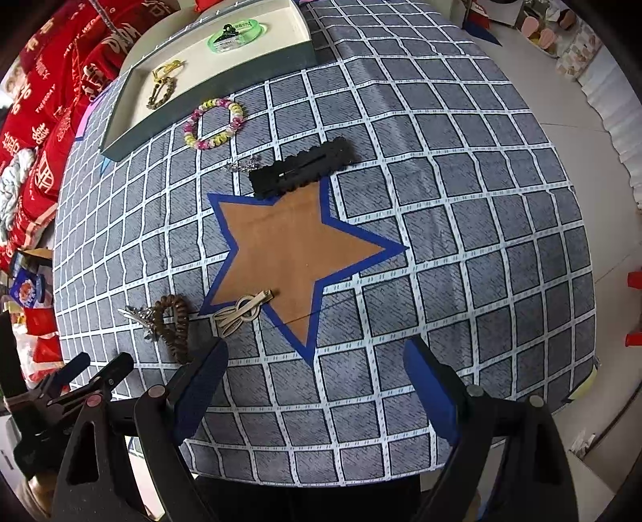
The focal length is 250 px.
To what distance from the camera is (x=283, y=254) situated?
0.589 feet

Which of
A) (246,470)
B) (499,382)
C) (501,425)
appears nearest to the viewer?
(501,425)

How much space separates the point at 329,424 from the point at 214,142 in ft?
0.864

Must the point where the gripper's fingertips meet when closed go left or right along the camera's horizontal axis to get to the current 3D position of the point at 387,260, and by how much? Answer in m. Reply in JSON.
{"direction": "right", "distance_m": 0.048}

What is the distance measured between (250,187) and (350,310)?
12.4cm

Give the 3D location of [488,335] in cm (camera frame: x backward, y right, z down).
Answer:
(-14.7, 12.9, 4.5)

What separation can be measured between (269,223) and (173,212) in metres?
0.104

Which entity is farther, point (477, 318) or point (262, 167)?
point (262, 167)

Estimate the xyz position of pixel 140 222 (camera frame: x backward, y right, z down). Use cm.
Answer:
(-21.2, -18.7, -5.6)

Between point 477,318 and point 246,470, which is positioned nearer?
point 477,318

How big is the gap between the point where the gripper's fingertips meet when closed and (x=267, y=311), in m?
0.063

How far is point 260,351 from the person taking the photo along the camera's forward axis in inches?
7.05

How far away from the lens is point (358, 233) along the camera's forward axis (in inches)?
6.71

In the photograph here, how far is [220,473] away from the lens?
0.178 meters

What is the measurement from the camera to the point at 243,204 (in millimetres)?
188

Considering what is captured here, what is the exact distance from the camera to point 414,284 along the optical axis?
0.161 meters

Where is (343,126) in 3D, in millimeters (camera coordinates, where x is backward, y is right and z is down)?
(-178, 24, -123)

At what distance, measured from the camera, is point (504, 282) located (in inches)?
5.78

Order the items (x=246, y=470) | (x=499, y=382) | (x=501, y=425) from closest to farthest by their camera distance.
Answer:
(x=501, y=425), (x=499, y=382), (x=246, y=470)

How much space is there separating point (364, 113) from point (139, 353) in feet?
1.051

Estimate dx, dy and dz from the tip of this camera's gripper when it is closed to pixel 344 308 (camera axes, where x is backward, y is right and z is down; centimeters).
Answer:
(-4.0, 1.9, -1.3)

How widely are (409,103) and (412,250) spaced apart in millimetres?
134

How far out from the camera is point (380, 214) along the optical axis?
0.169 meters

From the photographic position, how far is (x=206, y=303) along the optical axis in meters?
0.190

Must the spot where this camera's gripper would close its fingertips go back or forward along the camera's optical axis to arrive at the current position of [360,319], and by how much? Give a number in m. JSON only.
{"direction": "forward", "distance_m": 0.038}

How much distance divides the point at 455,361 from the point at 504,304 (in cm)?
5.8

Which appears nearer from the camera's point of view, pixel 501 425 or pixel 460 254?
pixel 501 425
